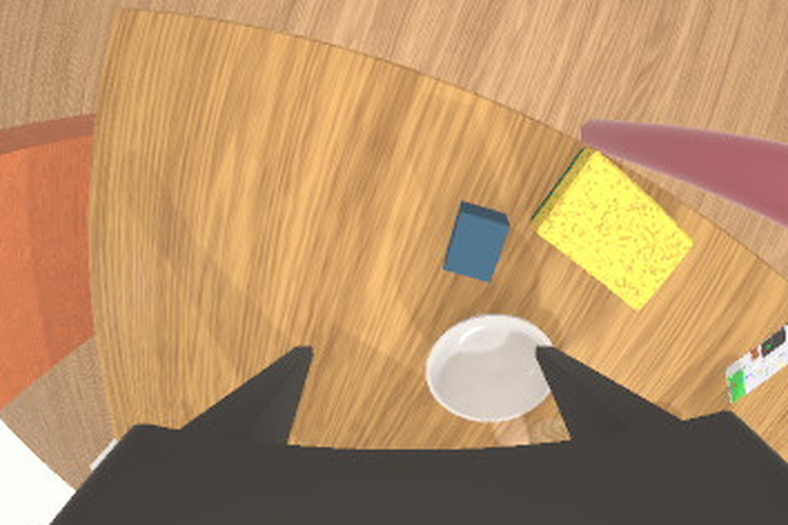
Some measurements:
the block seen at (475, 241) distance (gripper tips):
9.7 cm
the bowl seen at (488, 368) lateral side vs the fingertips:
right
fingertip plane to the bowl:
12.3 cm
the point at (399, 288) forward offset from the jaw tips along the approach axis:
13.0 cm
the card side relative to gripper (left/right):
right
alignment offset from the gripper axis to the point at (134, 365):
left: 32.1 cm and down: 13.8 cm
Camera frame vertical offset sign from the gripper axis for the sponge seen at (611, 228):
up
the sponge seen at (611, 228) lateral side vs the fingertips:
right
